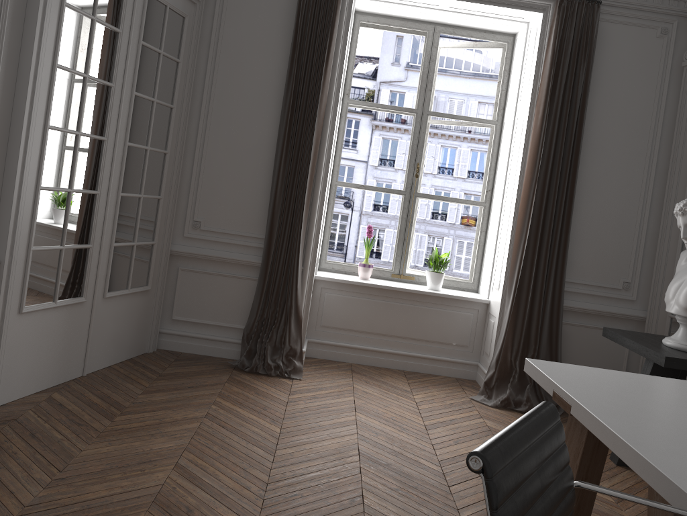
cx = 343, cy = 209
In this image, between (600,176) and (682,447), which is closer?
(682,447)

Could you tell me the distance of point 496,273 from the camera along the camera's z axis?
15.9 feet

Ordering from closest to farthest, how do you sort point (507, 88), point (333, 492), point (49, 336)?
point (333, 492), point (49, 336), point (507, 88)

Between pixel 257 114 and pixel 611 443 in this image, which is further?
pixel 257 114

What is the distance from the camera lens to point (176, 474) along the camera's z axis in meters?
2.69

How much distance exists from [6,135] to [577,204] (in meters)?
3.92

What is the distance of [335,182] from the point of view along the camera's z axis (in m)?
5.28

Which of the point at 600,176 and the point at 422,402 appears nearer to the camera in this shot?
the point at 422,402

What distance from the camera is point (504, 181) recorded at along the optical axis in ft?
16.4

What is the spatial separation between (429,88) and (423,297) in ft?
6.03

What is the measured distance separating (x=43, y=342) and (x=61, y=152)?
1.09 m

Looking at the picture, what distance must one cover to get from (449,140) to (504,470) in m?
7.30

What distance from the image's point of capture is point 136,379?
384 centimetres

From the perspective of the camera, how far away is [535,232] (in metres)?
4.49

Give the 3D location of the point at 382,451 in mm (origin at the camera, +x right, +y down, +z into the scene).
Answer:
(212, 1330, 3262)

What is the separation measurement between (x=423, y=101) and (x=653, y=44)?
1.85 meters

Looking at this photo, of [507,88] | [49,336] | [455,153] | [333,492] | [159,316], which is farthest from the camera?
[455,153]

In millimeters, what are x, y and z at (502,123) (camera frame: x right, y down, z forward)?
(1424, -772, 5301)

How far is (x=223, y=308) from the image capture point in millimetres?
4621

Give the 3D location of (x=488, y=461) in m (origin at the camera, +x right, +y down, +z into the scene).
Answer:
(0.26, 0.45, 1.05)

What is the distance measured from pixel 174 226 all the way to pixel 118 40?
59.8 inches

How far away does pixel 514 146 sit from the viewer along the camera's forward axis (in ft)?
15.9

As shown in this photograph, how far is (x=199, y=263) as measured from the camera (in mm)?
4621
